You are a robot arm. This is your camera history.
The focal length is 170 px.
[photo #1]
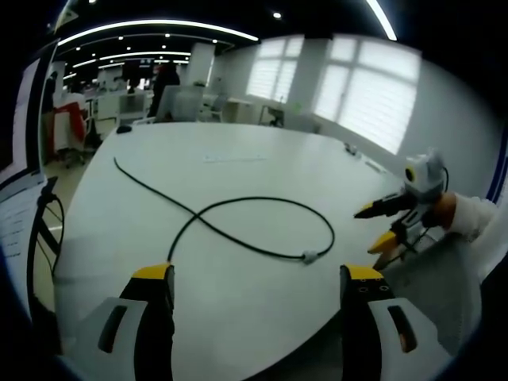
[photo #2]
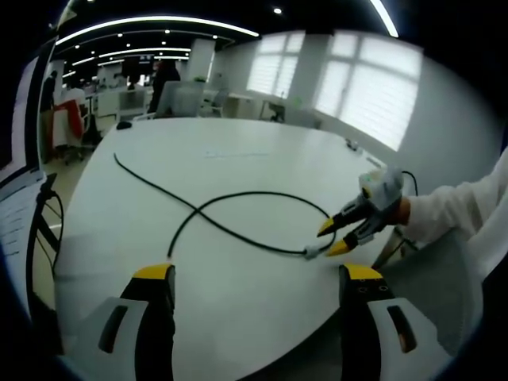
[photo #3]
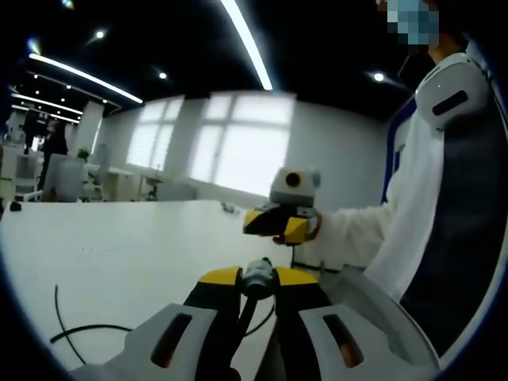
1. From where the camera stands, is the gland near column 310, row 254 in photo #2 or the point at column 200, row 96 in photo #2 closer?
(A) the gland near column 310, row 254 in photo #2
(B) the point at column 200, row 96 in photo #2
A
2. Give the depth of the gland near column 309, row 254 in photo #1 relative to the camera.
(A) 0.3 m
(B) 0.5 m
A
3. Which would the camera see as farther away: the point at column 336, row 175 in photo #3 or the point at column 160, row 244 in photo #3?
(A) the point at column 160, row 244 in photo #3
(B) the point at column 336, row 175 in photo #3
B
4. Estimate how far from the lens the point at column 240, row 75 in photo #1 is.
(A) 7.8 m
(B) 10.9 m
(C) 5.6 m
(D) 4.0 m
D
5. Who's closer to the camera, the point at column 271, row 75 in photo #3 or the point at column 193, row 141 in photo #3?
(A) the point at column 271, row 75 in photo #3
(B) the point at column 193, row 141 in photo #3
A
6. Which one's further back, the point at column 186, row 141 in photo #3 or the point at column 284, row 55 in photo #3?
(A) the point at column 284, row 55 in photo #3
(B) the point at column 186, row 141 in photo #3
B
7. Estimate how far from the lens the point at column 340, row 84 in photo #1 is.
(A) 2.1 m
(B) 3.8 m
A
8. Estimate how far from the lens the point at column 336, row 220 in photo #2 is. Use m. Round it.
0.3 m
